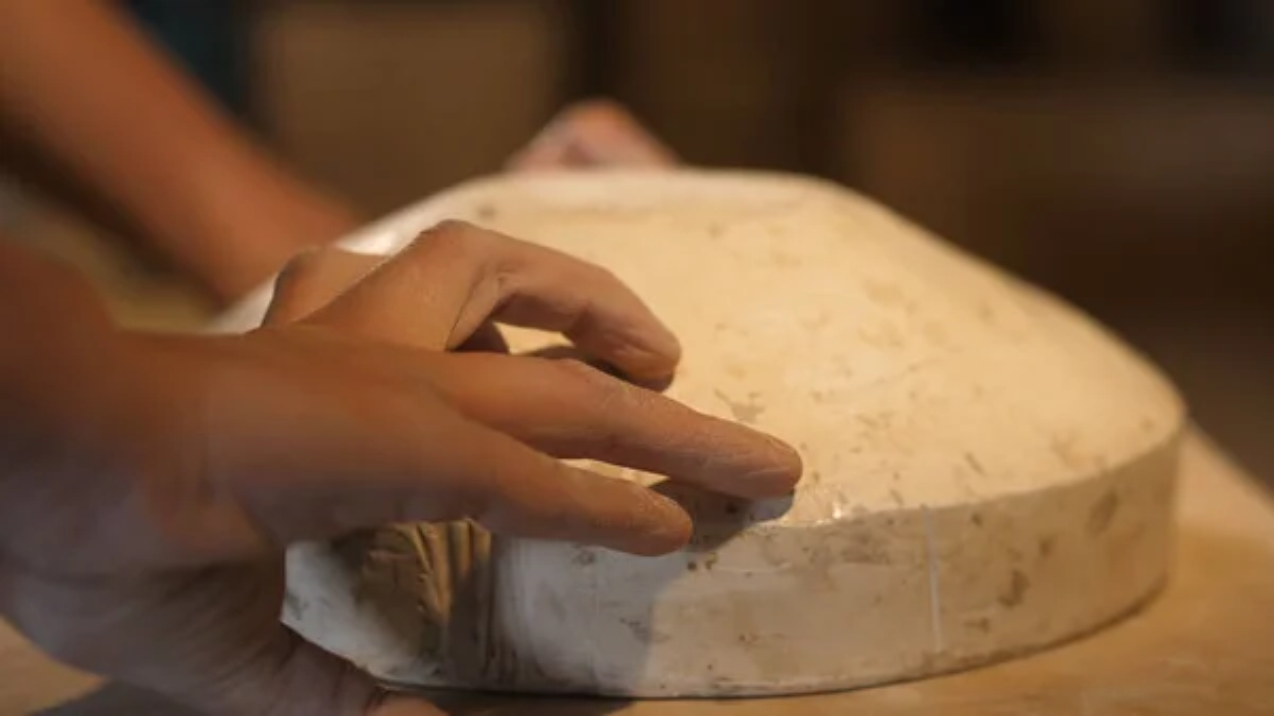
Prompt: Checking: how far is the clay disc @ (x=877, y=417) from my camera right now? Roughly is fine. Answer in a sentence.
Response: The z-distance from the camera to the clay disc @ (x=877, y=417) is 25 inches.

